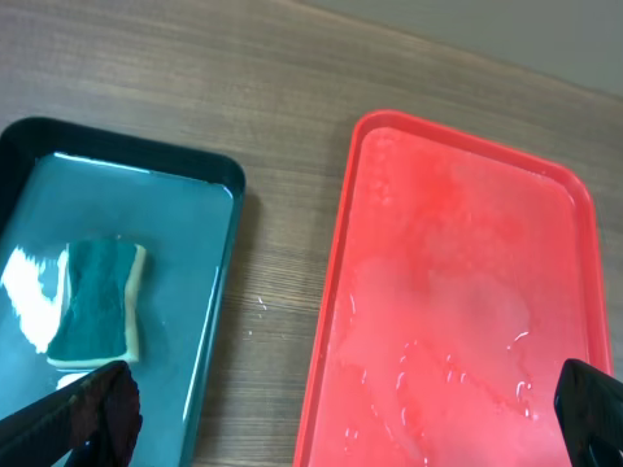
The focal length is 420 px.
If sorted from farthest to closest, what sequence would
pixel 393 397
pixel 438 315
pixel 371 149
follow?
1. pixel 371 149
2. pixel 438 315
3. pixel 393 397

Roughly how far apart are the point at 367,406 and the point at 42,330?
0.842 feet

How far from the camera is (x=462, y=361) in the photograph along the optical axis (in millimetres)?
376

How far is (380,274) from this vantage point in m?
0.39

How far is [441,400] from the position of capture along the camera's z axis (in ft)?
1.18

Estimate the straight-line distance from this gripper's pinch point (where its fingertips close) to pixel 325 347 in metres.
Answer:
0.27

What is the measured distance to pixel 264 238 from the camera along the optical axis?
15.32 inches

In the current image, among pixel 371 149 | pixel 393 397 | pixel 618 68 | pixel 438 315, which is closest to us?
pixel 393 397

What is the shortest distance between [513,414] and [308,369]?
194 millimetres

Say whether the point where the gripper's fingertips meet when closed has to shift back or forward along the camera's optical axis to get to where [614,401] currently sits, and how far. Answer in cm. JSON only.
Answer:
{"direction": "back", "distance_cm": 2.5}

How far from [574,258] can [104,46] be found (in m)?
0.54

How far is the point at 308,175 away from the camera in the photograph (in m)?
0.42

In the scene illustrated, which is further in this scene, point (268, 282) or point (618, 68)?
point (618, 68)

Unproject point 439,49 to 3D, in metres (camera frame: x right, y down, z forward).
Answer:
(0.166, -0.238, 0.532)

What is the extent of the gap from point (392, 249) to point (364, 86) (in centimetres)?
20.2

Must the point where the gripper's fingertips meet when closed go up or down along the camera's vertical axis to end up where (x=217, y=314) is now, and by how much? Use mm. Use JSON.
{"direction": "down", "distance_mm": 28}

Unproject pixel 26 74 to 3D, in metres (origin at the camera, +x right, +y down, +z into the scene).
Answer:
(-0.260, -0.146, 0.407)

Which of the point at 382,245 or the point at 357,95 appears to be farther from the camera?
the point at 357,95

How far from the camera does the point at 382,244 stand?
407 millimetres

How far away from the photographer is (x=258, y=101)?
446mm

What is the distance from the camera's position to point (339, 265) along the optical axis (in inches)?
15.31

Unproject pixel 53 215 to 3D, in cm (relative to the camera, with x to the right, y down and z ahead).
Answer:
(-20.8, -1.4, 35.9)

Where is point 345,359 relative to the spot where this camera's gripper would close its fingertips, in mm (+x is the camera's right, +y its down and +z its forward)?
(23, 74, 263)

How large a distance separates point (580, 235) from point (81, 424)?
1.693 ft

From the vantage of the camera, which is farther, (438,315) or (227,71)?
(227,71)

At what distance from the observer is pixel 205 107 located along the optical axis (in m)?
0.43

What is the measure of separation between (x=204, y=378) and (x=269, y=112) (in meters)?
0.27
